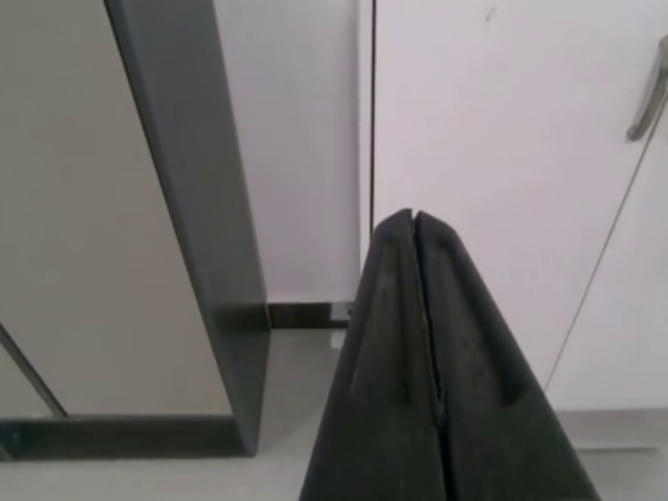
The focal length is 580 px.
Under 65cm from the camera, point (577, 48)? Yes
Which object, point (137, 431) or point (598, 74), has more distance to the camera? point (137, 431)
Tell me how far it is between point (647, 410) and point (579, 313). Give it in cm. 33.1
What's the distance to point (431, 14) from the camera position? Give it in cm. 40.6
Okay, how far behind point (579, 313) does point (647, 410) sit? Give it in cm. 20.1
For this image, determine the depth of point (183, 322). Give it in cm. 66.1
